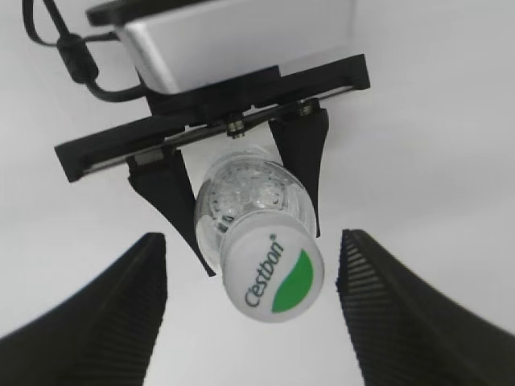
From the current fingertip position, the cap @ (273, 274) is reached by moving 5 millimetres right, 1 millimetre down and 5 millimetres back.
